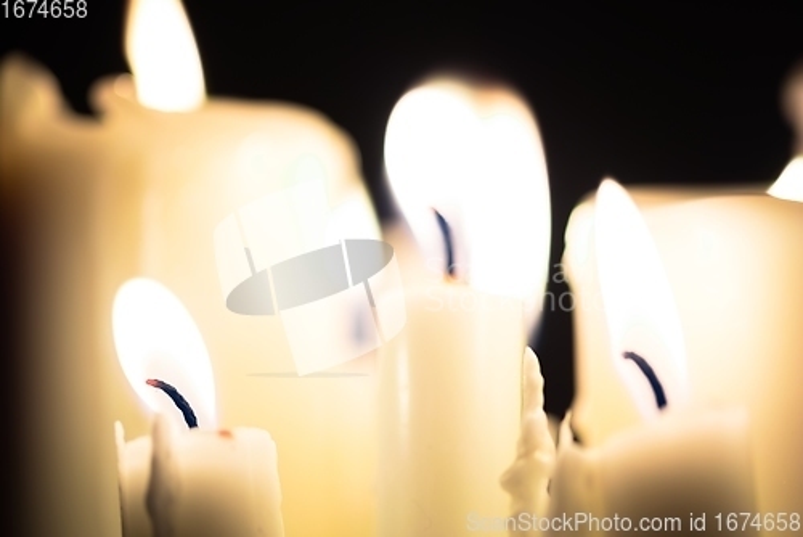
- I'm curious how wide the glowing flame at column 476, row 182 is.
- roughly 2.4 centimetres
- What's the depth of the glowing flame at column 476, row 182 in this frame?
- The glowing flame at column 476, row 182 sits about 20.7 centimetres away.
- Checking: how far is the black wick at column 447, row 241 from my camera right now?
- About 20.2 centimetres.
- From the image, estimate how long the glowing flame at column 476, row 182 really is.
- Roughly 4.2 centimetres.
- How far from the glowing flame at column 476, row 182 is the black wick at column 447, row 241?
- Around 1.2 centimetres, point to point.
